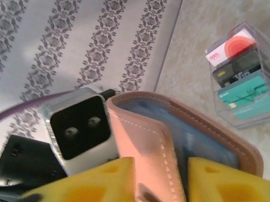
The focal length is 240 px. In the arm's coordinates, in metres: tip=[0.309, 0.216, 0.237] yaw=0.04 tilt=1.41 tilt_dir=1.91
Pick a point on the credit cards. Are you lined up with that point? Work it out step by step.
Credit cards: pixel (249, 78)
Where the gripper would land if lowered straight down: (163, 168)
Offset right in the image ≈ -0.065 m (measured in the arm's xy plane; from this camera angle, the point appears right of the landing spot)
Offset up in the image ≈ 0.182 m
Image right, in the arm's axes = (cos(yaw), sin(yaw)) = (cos(0.04), sin(0.04)) = (0.999, 0.040)
Image up, in the arm's axes = (-sin(yaw), cos(yaw)) = (-0.040, 0.999)
Move = offset right · image right + offset up · image up = -0.065 · (0.999, 0.040) + 0.182 · (-0.040, 0.999) = (-0.072, 0.179) m
Goal = tip + move = (0.309, 0.216) + (-0.072, 0.179) = (0.237, 0.395) m
Length of the move = √((-0.072)² + 0.179²) = 0.193 m
Lined up (within 0.02 m)? 0.193 ≥ 0.02, so no
